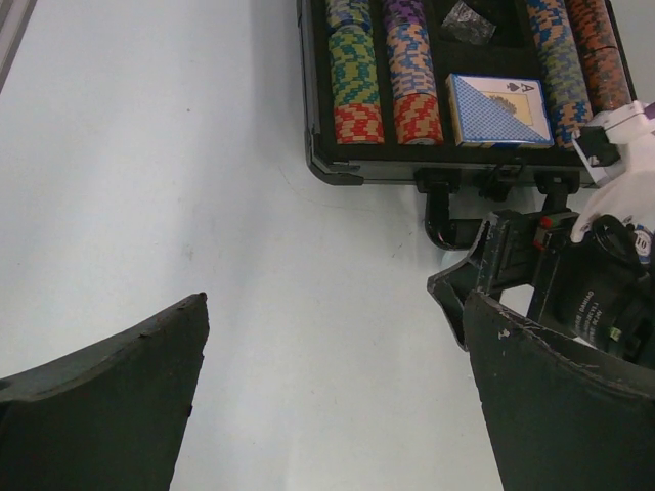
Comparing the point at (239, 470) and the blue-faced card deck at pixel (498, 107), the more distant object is the blue-faced card deck at pixel (498, 107).
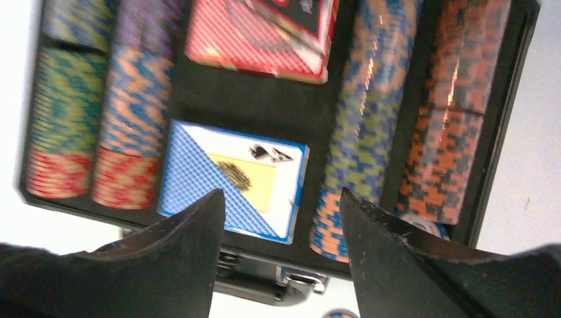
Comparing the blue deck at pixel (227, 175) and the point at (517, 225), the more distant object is the point at (517, 225).
